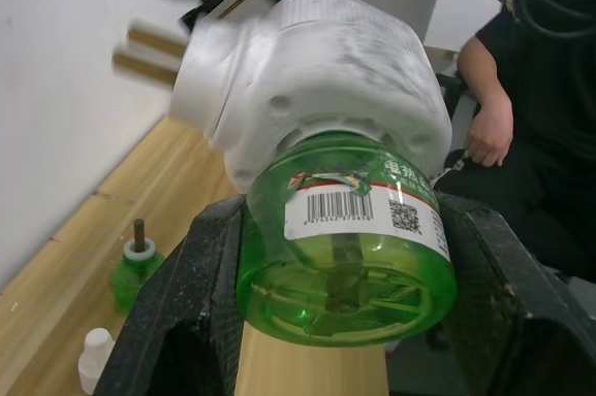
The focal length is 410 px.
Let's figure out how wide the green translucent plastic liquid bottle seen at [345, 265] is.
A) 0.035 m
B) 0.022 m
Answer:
A
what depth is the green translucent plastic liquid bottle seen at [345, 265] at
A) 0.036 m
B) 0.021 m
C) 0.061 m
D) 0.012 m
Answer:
C
